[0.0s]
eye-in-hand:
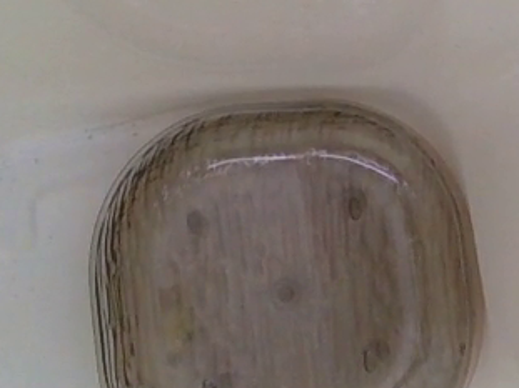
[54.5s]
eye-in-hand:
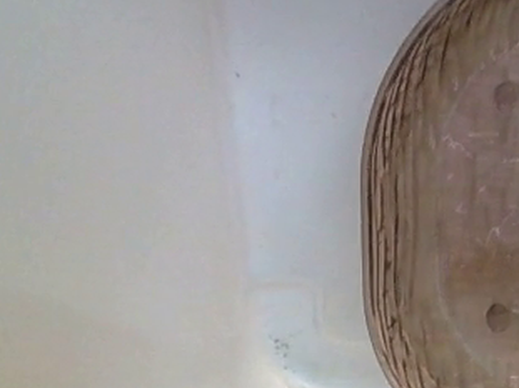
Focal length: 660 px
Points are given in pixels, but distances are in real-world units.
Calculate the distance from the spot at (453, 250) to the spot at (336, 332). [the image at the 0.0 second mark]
5.8 cm

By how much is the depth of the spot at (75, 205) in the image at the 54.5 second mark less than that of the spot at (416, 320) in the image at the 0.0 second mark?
4.4 cm

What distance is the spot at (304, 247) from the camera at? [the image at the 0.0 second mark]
26.4 cm

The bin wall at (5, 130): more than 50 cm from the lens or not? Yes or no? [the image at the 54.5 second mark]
no

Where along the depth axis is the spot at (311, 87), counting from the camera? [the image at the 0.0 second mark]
23.4 cm

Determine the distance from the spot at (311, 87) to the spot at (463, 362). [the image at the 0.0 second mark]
12.7 cm

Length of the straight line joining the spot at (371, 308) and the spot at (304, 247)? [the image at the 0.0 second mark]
3.8 cm

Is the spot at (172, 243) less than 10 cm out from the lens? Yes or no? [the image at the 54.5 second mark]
no

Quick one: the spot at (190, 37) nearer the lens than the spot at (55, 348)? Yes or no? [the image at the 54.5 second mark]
yes

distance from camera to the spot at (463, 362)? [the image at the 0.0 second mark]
25.9 cm

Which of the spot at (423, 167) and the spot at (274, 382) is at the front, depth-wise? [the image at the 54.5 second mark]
the spot at (423, 167)

